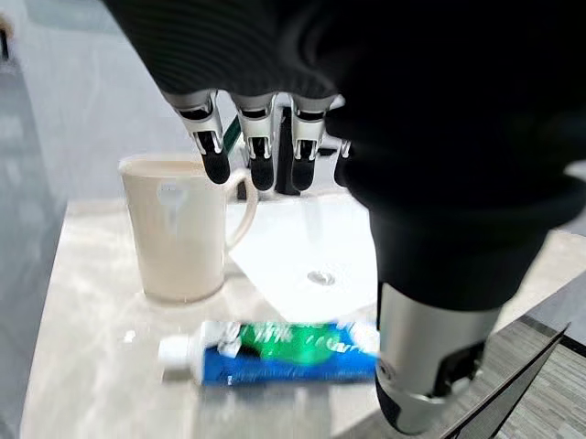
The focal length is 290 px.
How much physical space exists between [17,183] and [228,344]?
18.03 inches

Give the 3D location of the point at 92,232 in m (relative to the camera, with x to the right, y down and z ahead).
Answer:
(-0.274, -0.003, 0.383)

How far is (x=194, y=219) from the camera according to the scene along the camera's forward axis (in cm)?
25.3

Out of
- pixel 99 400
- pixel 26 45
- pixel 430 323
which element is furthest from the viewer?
pixel 26 45

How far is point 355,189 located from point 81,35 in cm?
53.0

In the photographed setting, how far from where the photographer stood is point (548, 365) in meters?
1.268

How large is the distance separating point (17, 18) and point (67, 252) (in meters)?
0.319

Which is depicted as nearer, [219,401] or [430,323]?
[430,323]

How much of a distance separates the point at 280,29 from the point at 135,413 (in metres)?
0.195

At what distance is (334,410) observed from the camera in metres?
0.190

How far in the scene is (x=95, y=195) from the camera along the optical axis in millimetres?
478

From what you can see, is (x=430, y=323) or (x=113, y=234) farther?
(x=113, y=234)

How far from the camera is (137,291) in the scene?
0.272 meters

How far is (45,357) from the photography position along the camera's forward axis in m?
0.198

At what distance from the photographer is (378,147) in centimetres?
7.0

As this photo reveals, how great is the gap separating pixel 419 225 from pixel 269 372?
154mm

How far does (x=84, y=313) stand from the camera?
0.243m

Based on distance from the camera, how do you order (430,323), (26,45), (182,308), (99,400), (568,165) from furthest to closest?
(26,45), (182,308), (99,400), (430,323), (568,165)

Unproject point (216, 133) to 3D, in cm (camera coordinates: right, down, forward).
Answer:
(-4.2, -5.3, 14.8)

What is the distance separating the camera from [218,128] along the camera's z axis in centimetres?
13.9

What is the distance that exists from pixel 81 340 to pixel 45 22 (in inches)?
17.33

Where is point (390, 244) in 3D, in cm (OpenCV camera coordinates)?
(2.7, 0.3, 8.4)

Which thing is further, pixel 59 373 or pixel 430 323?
pixel 59 373
